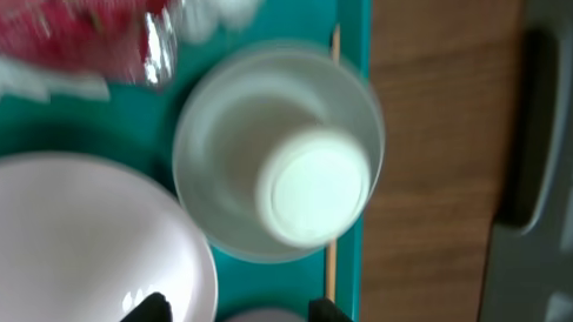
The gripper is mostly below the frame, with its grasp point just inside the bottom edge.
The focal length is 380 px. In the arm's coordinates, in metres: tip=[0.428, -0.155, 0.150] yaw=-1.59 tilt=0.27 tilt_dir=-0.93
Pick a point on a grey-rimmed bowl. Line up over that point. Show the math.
Grey-rimmed bowl: pixel (215, 153)
Where the gripper would land: (192, 181)
Error right in the picture ~ 0.013 m
Error up in the picture ~ 0.013 m
Picture right, in the arm's axes = (cos(yaw), sin(yaw)) = (cos(-1.59), sin(-1.59)) = (-0.019, -1.000)
Picture up, in the arm's axes = (-sin(yaw), cos(yaw)) = (1.000, -0.019)
Move = error right * picture right + error up * picture up = 0.013 * (-0.019, -1.000) + 0.013 * (1.000, -0.019) = (0.013, -0.013) m
Target = tip + move = (0.428, -0.155) + (0.013, -0.013) = (0.441, -0.168) m
Distance to move = sqrt(0.013**2 + (-0.013)**2) = 0.018 m
Lined up before moving (within 0.02 m)? 0.018 < 0.02, so yes
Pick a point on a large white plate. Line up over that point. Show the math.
Large white plate: pixel (39, 270)
Where the gripper would land: (192, 181)
Error right in the picture ~ -0.094 m
Error up in the picture ~ -0.067 m
Picture right, in the arm's axes = (cos(yaw), sin(yaw)) = (cos(-1.59), sin(-1.59)) = (-0.019, -1.000)
Picture up, in the arm's axes = (-sin(yaw), cos(yaw)) = (1.000, -0.019)
Move = error right * picture right + error up * picture up = -0.094 * (-0.019, -1.000) + (-0.067) * (1.000, -0.019) = (-0.065, 0.095) m
Target = tip + move = (0.428, -0.155) + (-0.065, 0.095) = (0.363, -0.060) m
Distance to move = sqrt((-0.065)**2 + 0.095**2) = 0.115 m
Lined up before moving (within 0.02 m)? 0.115 >= 0.02, so no
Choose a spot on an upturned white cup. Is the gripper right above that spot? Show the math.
Upturned white cup: pixel (315, 188)
Where the gripper would land: (192, 181)
Error right in the picture ~ 0.050 m
Error up in the picture ~ 0.006 m
Picture right, in the arm's axes = (cos(yaw), sin(yaw)) = (cos(-1.59), sin(-1.59)) = (-0.019, -1.000)
Picture up, in the arm's axes = (-sin(yaw), cos(yaw)) = (1.000, -0.019)
Move = error right * picture right + error up * picture up = 0.050 * (-0.019, -1.000) + 0.006 * (1.000, -0.019) = (0.005, -0.050) m
Target = tip + move = (0.428, -0.155) + (0.005, -0.050) = (0.433, -0.205) m
Distance to move = sqrt(0.005**2 + (-0.050)**2) = 0.050 m
Lined up (within 0.02 m)? 0.050 >= 0.02, so no
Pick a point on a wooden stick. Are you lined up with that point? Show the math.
Wooden stick: pixel (330, 265)
Where the gripper would land: (192, 181)
Error right in the picture ~ 0.105 m
Error up in the picture ~ -0.086 m
Picture right, in the arm's axes = (cos(yaw), sin(yaw)) = (cos(-1.59), sin(-1.59)) = (-0.019, -1.000)
Picture up, in the arm's axes = (-sin(yaw), cos(yaw)) = (1.000, -0.019)
Move = error right * picture right + error up * picture up = 0.105 * (-0.019, -1.000) + (-0.086) * (1.000, -0.019) = (-0.088, -0.103) m
Target = tip + move = (0.428, -0.155) + (-0.088, -0.103) = (0.340, -0.258) m
Distance to move = sqrt((-0.088)**2 + (-0.103)**2) = 0.135 m
Lined up (within 0.02 m)? 0.135 >= 0.02, so no
